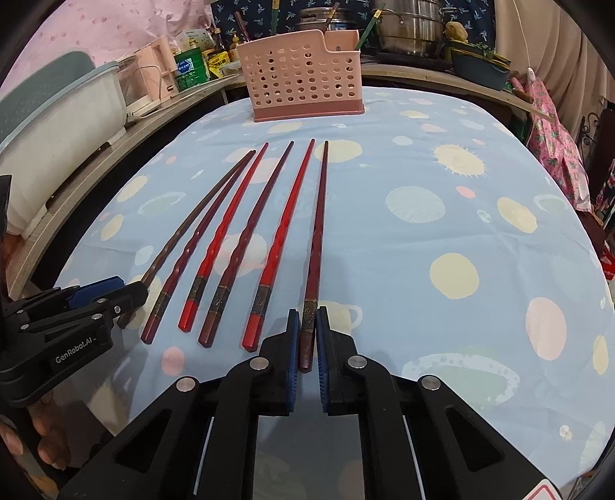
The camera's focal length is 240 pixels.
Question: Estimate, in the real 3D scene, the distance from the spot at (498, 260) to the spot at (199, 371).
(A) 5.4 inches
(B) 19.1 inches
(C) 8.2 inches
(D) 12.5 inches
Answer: C

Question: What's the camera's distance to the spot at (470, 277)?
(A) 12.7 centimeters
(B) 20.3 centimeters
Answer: A

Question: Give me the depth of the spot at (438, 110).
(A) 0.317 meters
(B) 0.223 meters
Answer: A

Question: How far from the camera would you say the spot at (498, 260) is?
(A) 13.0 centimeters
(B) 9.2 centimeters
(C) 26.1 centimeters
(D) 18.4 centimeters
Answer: A

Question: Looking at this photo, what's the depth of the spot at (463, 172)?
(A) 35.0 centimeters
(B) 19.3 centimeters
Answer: B

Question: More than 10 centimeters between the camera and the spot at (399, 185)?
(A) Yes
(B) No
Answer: A

